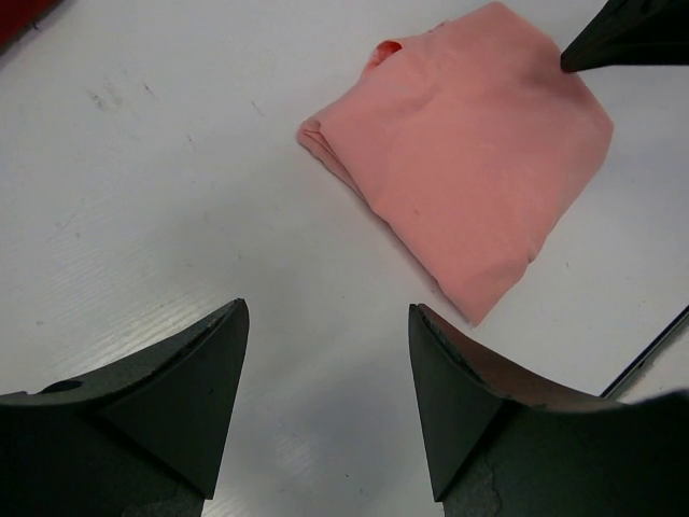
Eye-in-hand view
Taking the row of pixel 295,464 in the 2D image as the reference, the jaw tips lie above it.
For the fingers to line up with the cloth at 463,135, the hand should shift 11 centimetres right.
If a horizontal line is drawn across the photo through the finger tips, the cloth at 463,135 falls above it.
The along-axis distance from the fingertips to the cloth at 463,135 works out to 25 centimetres.
